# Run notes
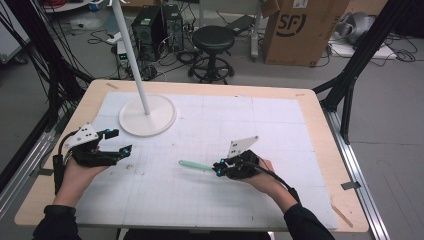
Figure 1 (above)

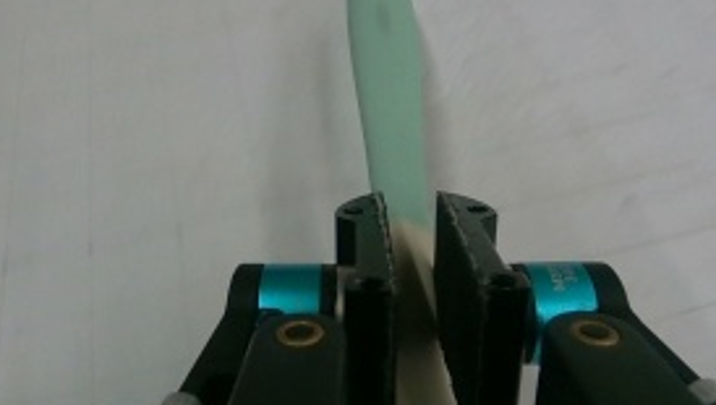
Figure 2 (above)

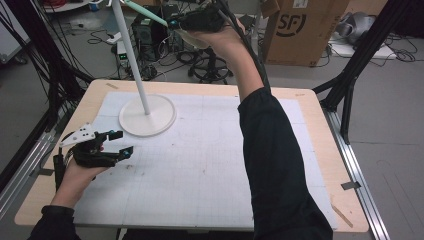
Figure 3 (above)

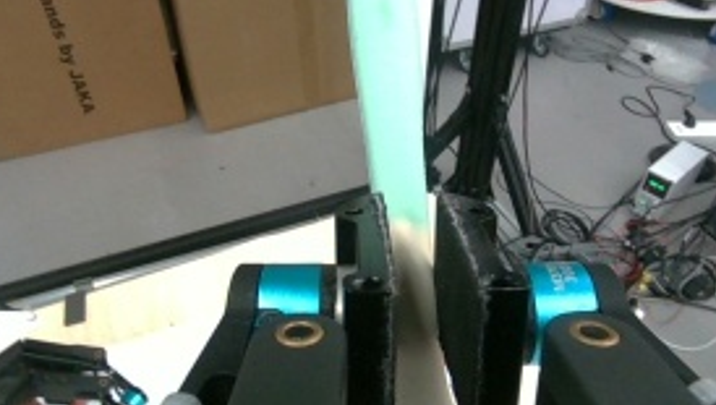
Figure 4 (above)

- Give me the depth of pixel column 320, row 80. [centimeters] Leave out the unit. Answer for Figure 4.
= 198.6
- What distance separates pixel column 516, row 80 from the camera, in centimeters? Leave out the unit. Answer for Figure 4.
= 214.7
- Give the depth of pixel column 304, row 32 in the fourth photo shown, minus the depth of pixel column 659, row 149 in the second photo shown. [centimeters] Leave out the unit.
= 168.6
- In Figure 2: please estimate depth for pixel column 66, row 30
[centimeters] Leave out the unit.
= 21.5
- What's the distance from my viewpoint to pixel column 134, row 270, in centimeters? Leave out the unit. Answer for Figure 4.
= 147.9
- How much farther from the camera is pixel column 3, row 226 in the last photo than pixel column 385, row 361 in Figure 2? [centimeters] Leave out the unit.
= 152.2
